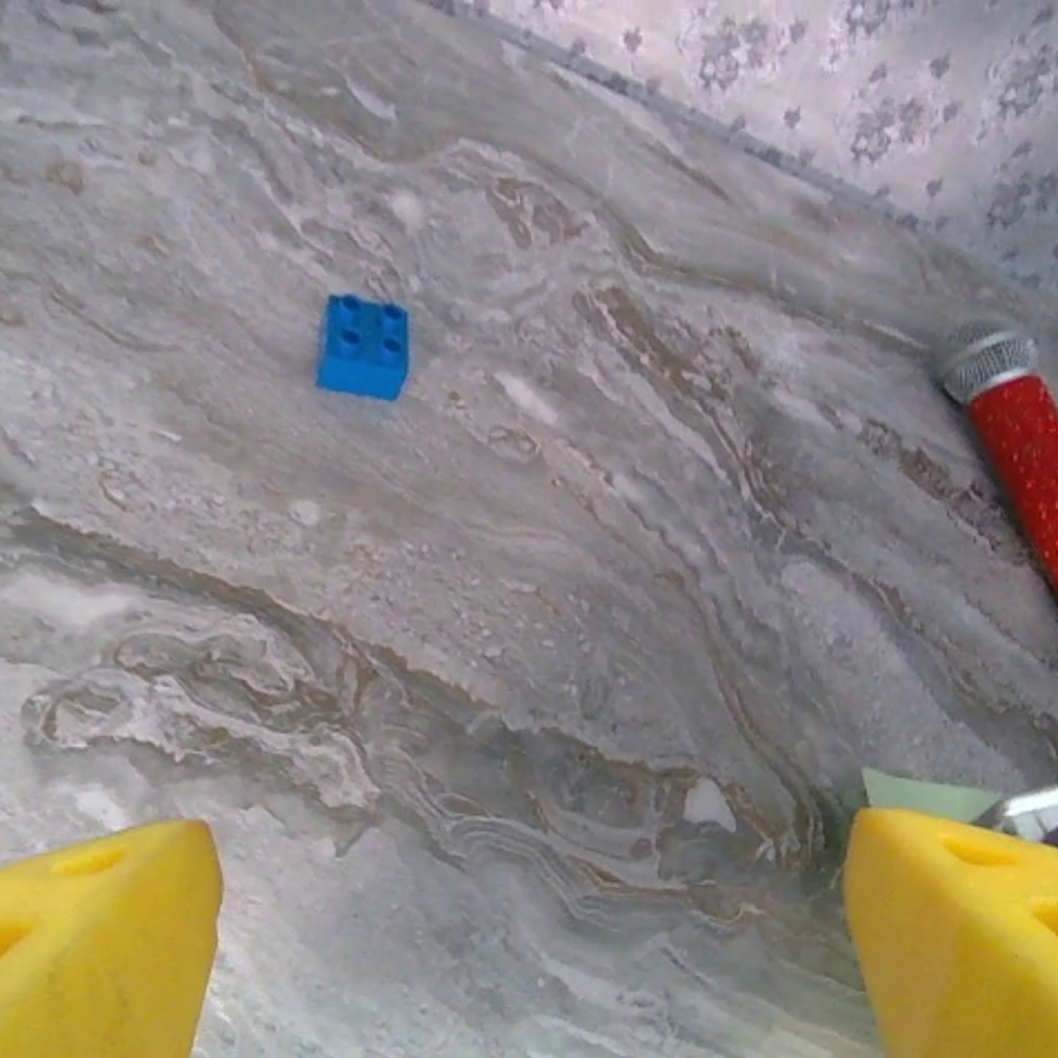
Could you estimate how far the small blue studded brick is from the camera?
Answer:
about 33.0 centimeters
Determine the physical width of the small blue studded brick.
Answer:
about 3.4 centimeters
